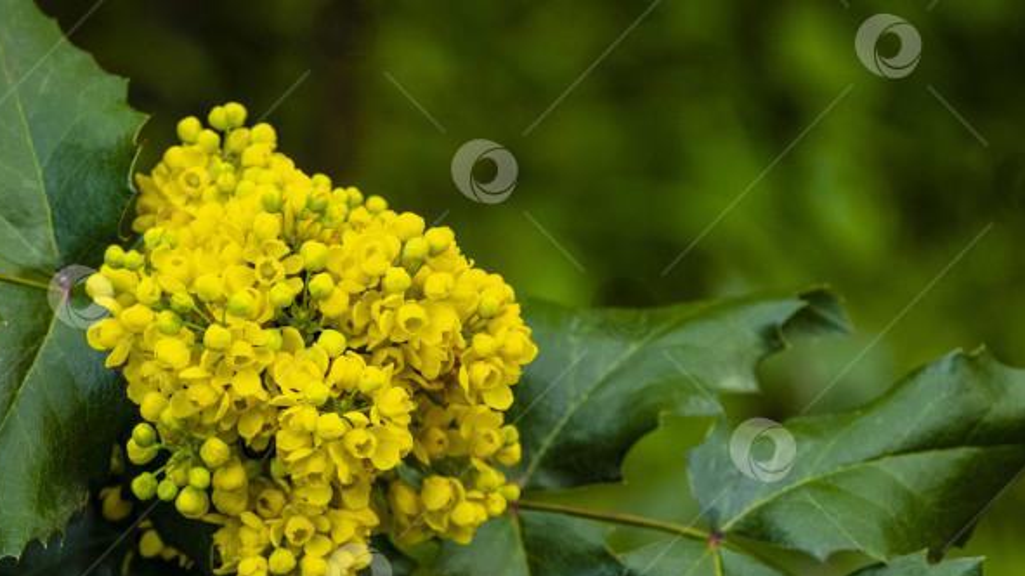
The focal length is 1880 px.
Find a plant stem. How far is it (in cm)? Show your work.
Pixel: (614, 517)
Edge pixels: (514, 502), (710, 535)
Span in the image = √((710 - 514)² + (535 - 502)²) = 199 px
Actual span ≈ 3.2 cm
Distance from the camera = focal length × actual span / span in the image = 1880 × 3.2 / 199 = 30.2 cm
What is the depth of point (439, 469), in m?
0.273
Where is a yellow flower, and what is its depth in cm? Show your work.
Pixel: (306, 365)
Edge pixels: (163, 157), (420, 538)
Span in the image = √((420 - 163)² + (538 - 157)²) = 460 px
Actual span ≈ 6.3 cm
Distance from the camera = focal length × actual span / span in the image = 1880 × 6.3 / 460 = 25.7 cm
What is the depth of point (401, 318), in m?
0.252
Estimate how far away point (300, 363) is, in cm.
25.1
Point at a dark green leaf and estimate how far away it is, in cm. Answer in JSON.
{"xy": [890, 462], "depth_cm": 29.9}
